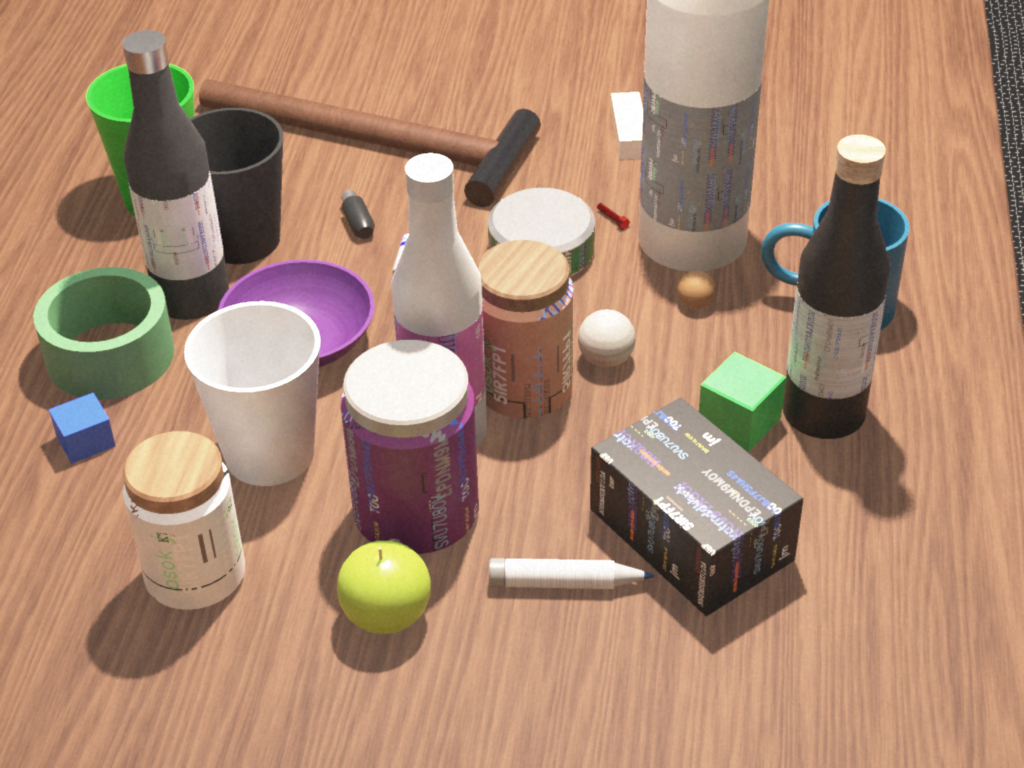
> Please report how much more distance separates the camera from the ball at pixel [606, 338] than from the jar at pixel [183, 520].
Looks like 0.6 feet.
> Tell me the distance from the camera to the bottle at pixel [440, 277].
3.8 feet from the camera.
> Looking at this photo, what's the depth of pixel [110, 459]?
Roughly 4.1 feet.
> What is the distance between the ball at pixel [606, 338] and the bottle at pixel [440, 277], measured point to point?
They're about 0.6 feet apart.
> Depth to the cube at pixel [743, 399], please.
I'd estimate 4.0 feet.
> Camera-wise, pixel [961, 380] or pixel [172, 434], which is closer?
I'd say pixel [172, 434].
